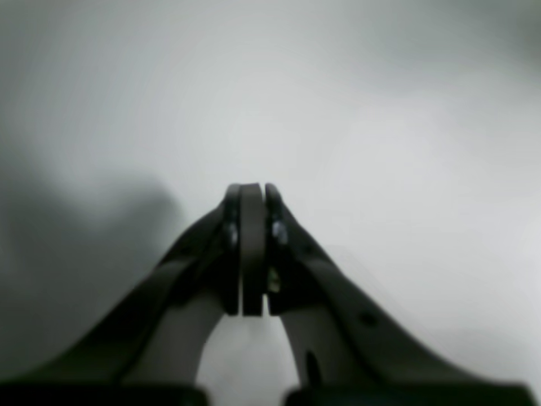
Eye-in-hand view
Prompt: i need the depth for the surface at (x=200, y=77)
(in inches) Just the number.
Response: 8.9

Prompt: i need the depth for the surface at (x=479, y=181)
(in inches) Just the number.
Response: 6.8

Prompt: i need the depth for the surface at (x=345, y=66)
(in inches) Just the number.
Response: 7.8

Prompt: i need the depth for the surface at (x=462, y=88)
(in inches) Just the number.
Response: 7.0

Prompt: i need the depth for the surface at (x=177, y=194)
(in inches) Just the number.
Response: 8.6

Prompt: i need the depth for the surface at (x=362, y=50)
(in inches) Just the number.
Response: 7.7

